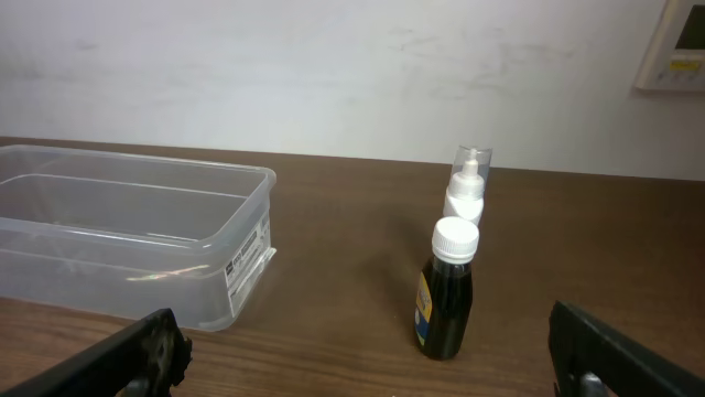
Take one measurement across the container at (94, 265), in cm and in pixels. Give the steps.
True size ≈ 15.6 cm
Edge pixels: (126, 317), (141, 155)
Size in the image = √((141 − 126)² + (317 − 155)²) = 163 px
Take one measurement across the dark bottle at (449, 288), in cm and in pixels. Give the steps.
True size ≈ 3.8 cm
Edge pixels: (418, 284), (472, 291)
Size in the image = √((472 − 418)² + (291 − 284)²) = 54 px
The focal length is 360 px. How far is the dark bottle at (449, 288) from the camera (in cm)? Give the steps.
Distance = focal length × true size ÷ size in the image = 360 × 3.8 ÷ 54 = 25.3 cm
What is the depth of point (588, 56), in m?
0.519
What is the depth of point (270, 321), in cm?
31.4
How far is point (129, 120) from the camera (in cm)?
66.1
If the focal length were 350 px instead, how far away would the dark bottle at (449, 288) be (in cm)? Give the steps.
Distance = focal length × true size ÷ size in the image = 350 × 3.8 ÷ 54 = 24.6 cm
